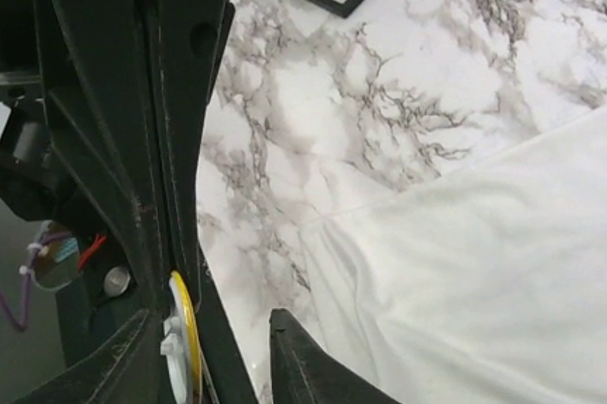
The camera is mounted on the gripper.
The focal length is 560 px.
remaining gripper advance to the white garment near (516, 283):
11.9 cm
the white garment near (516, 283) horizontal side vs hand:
right
